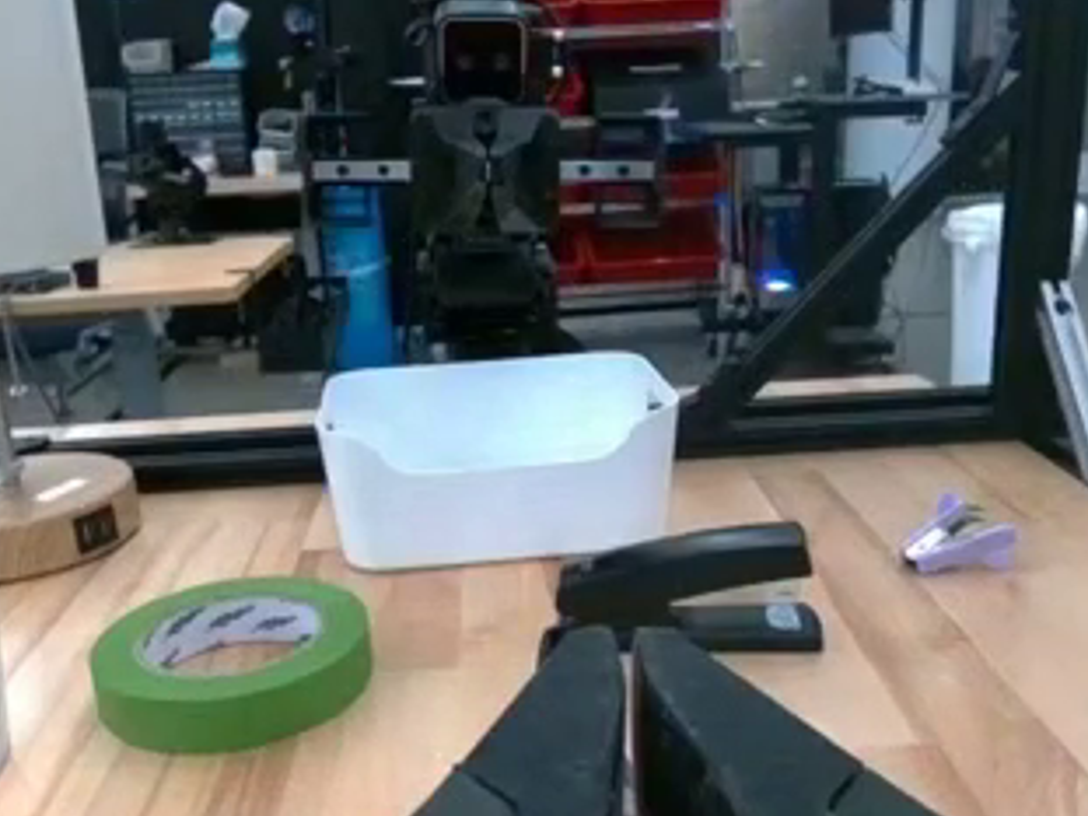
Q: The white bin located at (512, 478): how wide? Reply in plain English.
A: 0.185 m, roughly.
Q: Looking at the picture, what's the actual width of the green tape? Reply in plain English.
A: Somewhere near 0.114 m.
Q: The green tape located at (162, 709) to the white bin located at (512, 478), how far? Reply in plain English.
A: Somewhere around 0.223 m.
